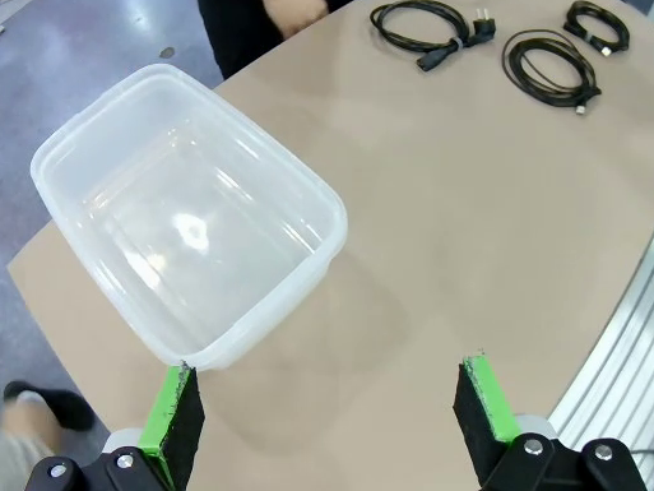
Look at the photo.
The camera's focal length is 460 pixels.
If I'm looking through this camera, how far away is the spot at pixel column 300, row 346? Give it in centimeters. around 46.7 centimeters
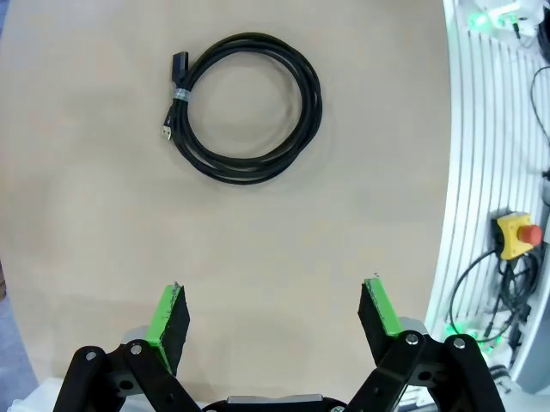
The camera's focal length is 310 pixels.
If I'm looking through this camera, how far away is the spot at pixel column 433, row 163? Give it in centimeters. around 33.8 centimeters
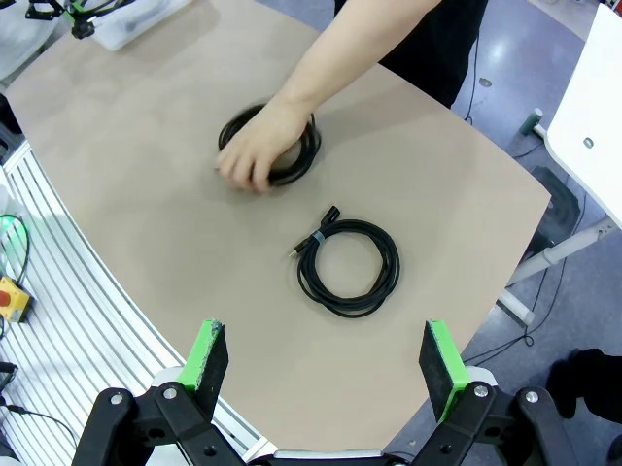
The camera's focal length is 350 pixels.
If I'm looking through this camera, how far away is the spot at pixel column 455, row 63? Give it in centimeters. around 63.0 centimeters
